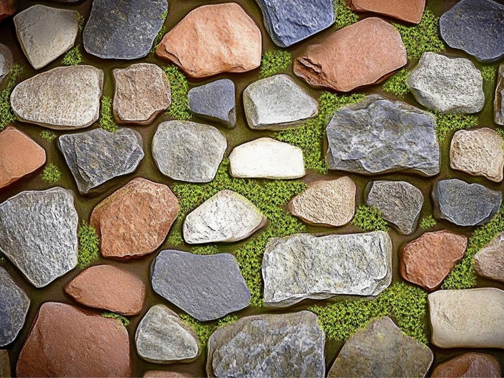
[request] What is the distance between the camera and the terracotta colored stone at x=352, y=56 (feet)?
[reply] 5.3 feet
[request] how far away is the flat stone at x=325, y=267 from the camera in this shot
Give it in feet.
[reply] 5.2 feet
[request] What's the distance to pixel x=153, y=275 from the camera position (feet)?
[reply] 5.2 feet
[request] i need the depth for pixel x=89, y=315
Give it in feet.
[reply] 5.2 feet
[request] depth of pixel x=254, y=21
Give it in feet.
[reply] 5.4 feet
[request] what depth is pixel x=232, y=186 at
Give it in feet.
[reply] 5.3 feet
